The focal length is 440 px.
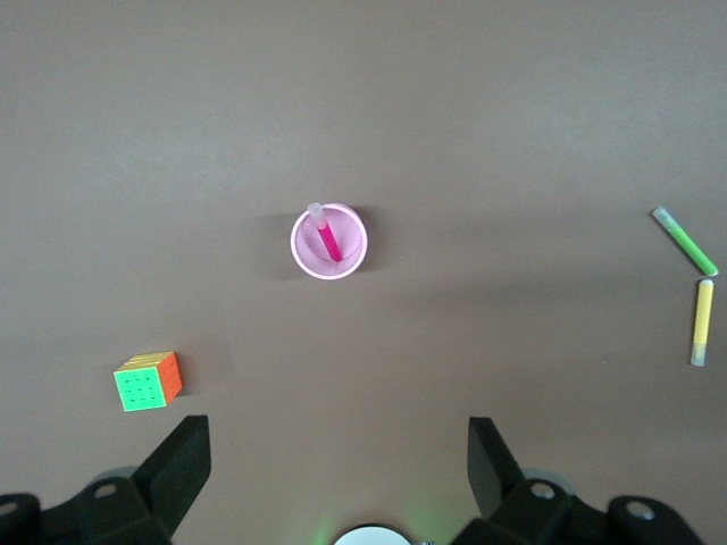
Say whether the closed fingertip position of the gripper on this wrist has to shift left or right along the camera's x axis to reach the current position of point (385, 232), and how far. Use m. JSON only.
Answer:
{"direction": "right", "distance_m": 0.036}

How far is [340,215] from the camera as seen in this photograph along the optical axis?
1.976 feet

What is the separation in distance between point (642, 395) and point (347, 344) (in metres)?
0.46

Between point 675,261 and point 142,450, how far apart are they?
850mm

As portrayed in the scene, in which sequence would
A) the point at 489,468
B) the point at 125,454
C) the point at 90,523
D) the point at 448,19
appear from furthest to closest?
the point at 125,454
the point at 448,19
the point at 489,468
the point at 90,523

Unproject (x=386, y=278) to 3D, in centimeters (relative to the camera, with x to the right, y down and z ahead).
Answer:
(2.8, 0.2, 63.1)

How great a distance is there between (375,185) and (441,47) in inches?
7.71

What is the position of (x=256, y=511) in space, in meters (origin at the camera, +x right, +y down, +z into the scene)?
(-0.180, 0.380, 0.710)

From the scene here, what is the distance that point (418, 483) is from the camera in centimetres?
70.0

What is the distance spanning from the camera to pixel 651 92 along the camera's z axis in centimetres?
58.0

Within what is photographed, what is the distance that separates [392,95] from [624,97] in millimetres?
309

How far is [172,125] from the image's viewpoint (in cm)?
58.5

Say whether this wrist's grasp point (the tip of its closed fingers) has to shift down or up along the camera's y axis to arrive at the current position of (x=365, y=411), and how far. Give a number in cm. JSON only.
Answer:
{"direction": "down", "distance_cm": 14.3}

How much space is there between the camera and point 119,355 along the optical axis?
0.65m

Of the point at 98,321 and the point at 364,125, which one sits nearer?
the point at 364,125

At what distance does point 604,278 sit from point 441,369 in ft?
0.89

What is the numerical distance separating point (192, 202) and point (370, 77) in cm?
29.4

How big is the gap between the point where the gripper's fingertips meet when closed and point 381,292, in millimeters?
473

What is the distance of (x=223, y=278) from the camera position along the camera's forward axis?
24.78 inches

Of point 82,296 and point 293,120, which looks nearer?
point 293,120

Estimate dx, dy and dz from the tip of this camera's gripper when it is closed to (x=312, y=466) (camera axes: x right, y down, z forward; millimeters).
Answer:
(-75, 236, 528)

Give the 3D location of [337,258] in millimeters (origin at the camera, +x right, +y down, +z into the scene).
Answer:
(-40, -26, 612)

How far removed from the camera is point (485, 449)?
0.13 m

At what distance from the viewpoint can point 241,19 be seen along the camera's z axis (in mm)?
559

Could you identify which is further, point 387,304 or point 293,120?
point 387,304

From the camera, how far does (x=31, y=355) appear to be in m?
0.65

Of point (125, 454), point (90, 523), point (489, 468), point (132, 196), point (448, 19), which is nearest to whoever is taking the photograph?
point (90, 523)
